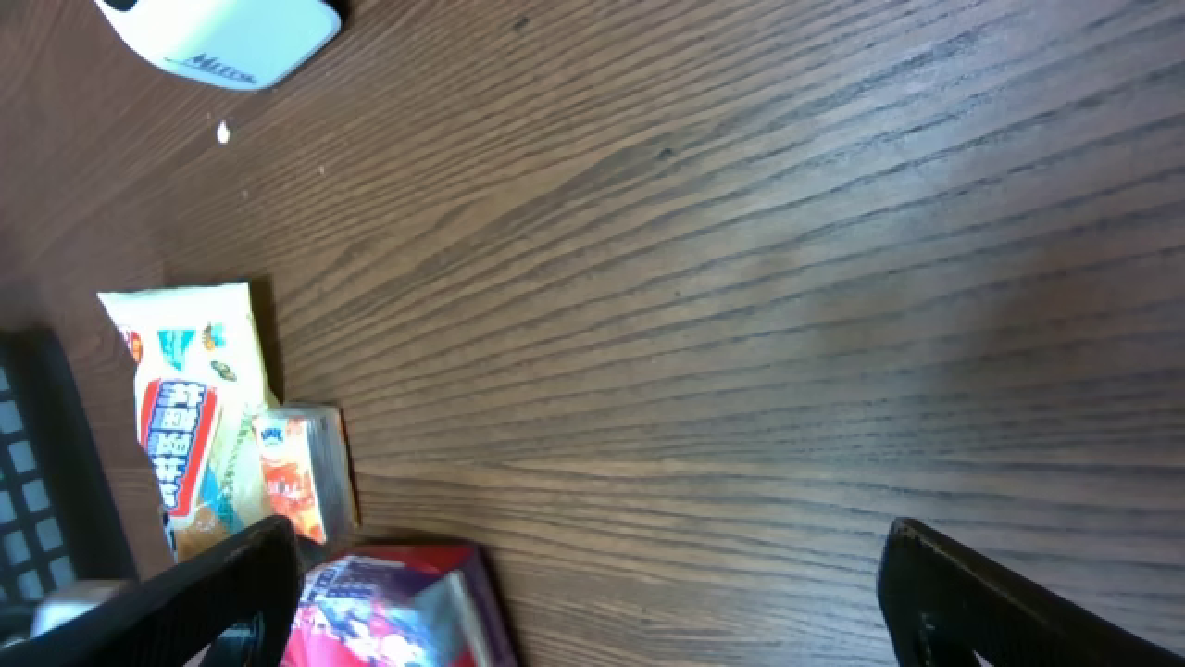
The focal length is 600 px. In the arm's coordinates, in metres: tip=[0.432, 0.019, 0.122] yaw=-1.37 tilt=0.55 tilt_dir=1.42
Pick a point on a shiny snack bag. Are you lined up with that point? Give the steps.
Shiny snack bag: at (187, 325)
Spot straight below the gripper: (781, 354)
Error right in the picture ≈ -0.333 m
Error up in the picture ≈ -0.026 m, after correcting for the viewing angle (in raw pixels, the point is above the landing spot)
Picture right, in the arm's axes = (cos(yaw), sin(yaw)) = (cos(-1.37), sin(-1.37)) = (0.199, -0.980)
Picture up, in the arm's axes = (-sin(yaw), cos(yaw)) = (0.980, 0.199)
Move = error right × picture right + error up × picture up = -0.333 × (0.199, -0.980) + (-0.026) × (0.980, 0.199) = (-0.092, 0.321) m
New position = tip + move = (0.432, 0.019) + (-0.092, 0.321) = (0.340, 0.340) m
Length of the move = √((-0.092)² + 0.321²) = 0.334 m
Lined up (within 0.02 m)? 0.334 ≥ 0.02, so no
